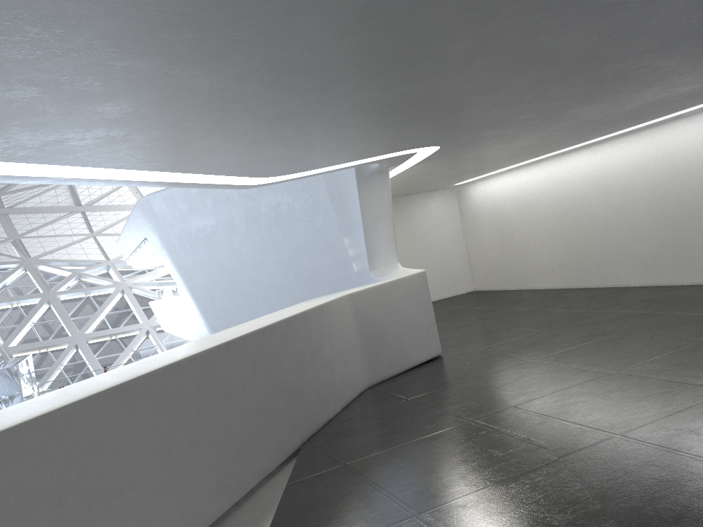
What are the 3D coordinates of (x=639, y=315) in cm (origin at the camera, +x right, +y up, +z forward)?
(564, -103, 1205)

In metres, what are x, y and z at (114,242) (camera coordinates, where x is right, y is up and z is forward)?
(-19.15, 1.71, 49.66)

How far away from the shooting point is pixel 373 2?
3.80 metres

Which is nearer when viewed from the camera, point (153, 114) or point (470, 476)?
point (153, 114)

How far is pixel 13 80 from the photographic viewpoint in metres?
3.68

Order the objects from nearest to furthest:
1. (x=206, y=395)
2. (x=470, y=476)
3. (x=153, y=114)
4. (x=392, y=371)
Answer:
1. (x=153, y=114)
2. (x=470, y=476)
3. (x=206, y=395)
4. (x=392, y=371)

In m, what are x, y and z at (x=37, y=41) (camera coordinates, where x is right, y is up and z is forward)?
(-1.66, 1.18, 3.26)

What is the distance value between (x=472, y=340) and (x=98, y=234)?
43.5 m

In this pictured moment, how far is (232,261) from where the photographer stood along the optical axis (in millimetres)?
19546

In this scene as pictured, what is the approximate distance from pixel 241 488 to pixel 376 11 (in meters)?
5.14

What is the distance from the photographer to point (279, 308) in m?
18.4

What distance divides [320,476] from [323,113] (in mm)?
3949

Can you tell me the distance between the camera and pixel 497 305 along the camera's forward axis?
17507mm

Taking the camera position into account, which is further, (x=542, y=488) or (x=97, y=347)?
(x=97, y=347)

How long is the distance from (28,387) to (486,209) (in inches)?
1189

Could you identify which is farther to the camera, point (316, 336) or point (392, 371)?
point (392, 371)

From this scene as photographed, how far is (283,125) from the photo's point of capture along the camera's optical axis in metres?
6.42

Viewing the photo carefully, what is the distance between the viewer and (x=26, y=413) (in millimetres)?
4727

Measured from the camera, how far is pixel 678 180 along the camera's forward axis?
1416cm

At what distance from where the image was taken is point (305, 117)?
20.7 feet

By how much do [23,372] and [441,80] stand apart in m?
37.3

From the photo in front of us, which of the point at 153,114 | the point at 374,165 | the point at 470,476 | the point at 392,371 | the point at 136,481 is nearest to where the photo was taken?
the point at 153,114

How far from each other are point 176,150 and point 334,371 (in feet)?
14.8
